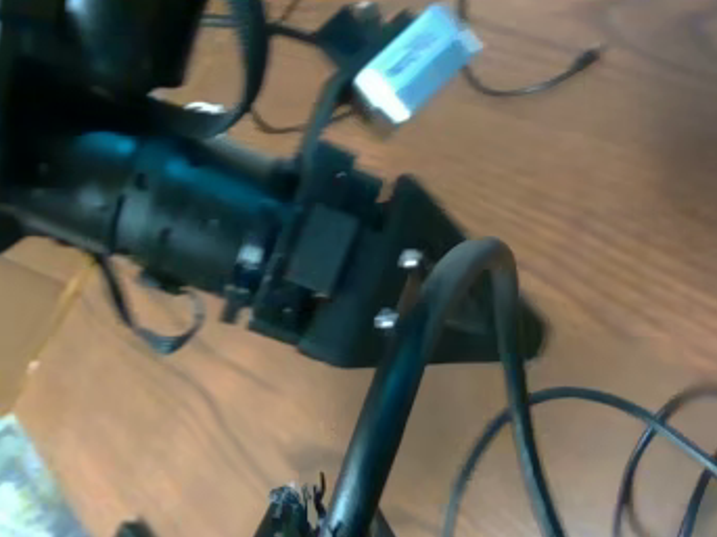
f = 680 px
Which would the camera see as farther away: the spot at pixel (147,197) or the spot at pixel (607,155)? spot at pixel (607,155)
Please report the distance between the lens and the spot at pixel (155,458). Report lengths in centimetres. 71.1
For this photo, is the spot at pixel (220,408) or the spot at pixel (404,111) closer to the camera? spot at pixel (404,111)
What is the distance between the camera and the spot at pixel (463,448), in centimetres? 51.9
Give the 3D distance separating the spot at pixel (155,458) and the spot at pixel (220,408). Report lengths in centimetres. 10.3
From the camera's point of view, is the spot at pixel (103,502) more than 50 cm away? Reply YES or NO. YES.
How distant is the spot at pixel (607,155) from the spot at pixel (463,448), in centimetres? 25.3
